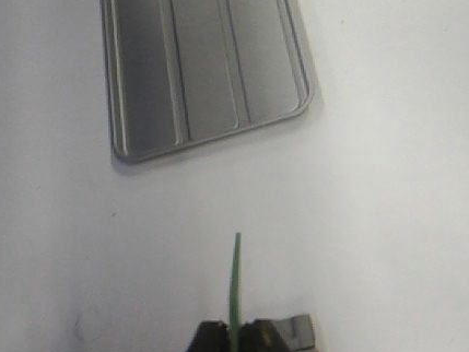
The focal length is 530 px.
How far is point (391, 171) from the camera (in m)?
0.337
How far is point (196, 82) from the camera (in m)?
0.395
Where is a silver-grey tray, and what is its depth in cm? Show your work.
Position in the image: (202, 69)
Edges: (108, 80), (309, 65)
Apparent span = √((309 − 108)² + (80 − 65)²) = 202 px
True span ≈ 15.1 cm
Distance from the camera = focal length × true span / apparent span = 530 × 15.1 / 202 = 39.6 cm
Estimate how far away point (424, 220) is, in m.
0.321
